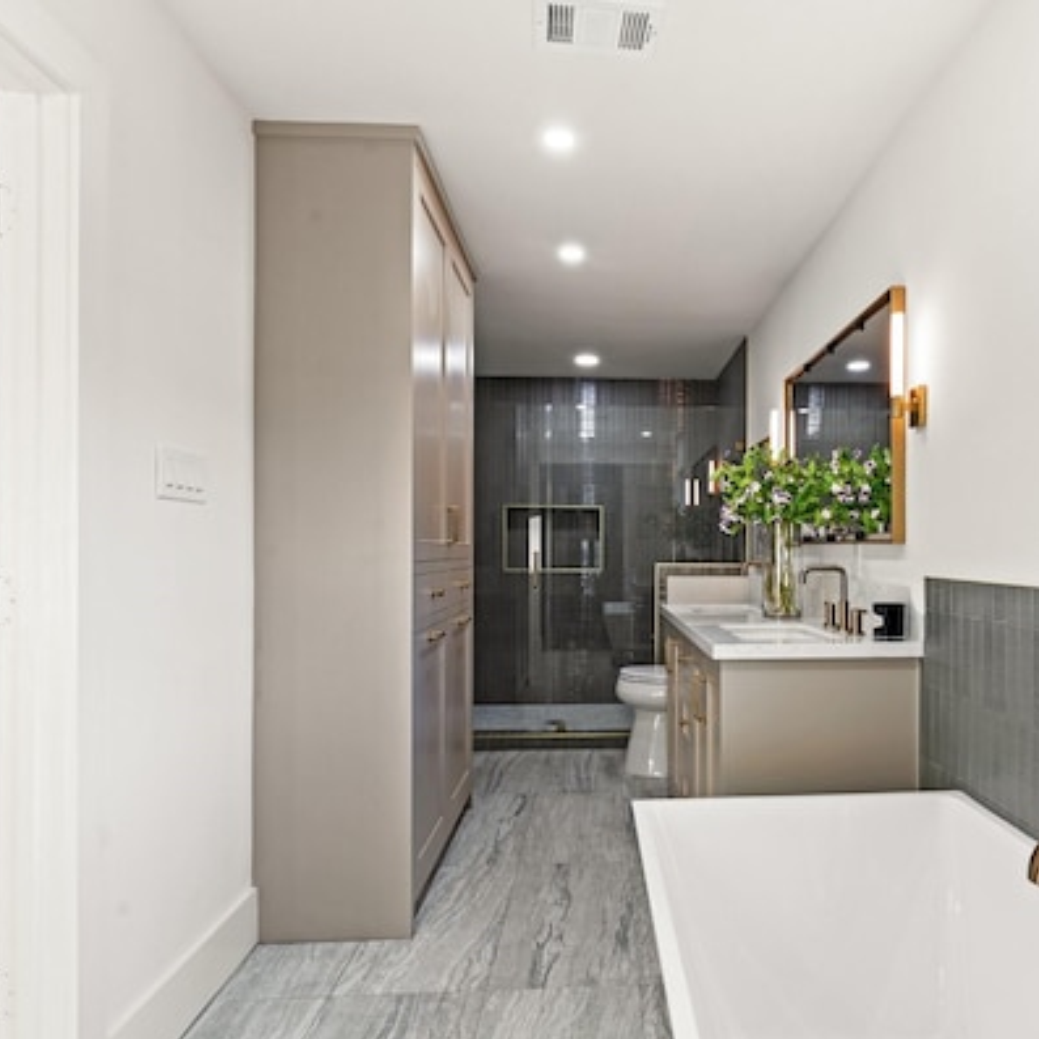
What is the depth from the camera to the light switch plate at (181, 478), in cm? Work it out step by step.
Opposite edges: (181, 448), (181, 503)
Real size across the view ≈ 13.3 cm
Size in pixels = 503 − 448 = 55 px
Focal length ≈ 860 px
Distance from the camera = focal length × real size ÷ size in pixels = 860 × 13.3 ÷ 55 = 208.0 cm
